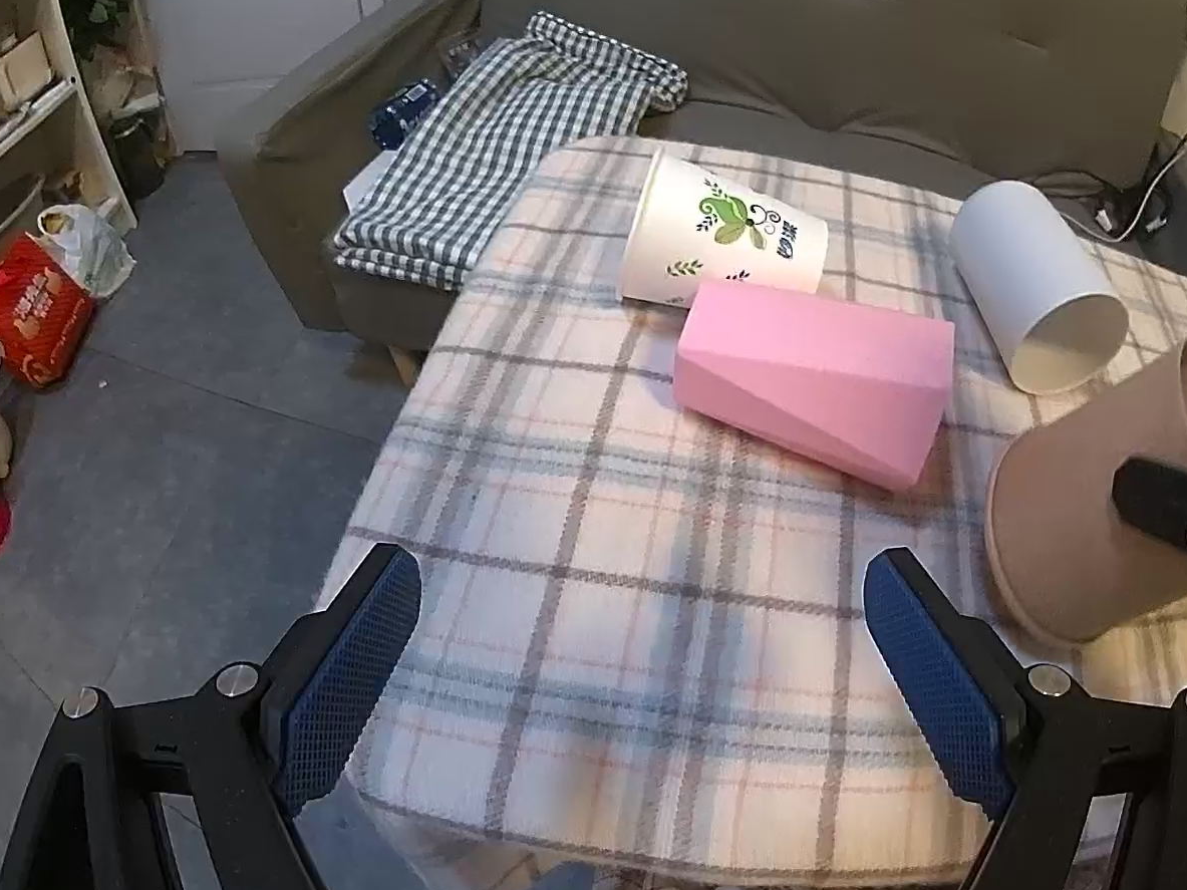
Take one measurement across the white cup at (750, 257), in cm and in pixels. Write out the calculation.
Physical span ≈ 7.9 cm
Edge pixels: (633, 221), (818, 278)
Apparent span = √((818 - 633)² + (278 - 221)²) = 194 px
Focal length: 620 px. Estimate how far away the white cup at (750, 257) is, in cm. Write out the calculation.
Depth = focal length · physical span / apparent span = 620 · 7.9 / 194 = 25.2 cm
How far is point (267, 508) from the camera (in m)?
0.750
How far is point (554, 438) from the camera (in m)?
0.235
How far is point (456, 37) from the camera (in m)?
0.845
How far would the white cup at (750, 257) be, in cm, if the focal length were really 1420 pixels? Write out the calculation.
Depth = focal length · physical span / apparent span = 1420 · 7.9 / 194 = 57.8 cm
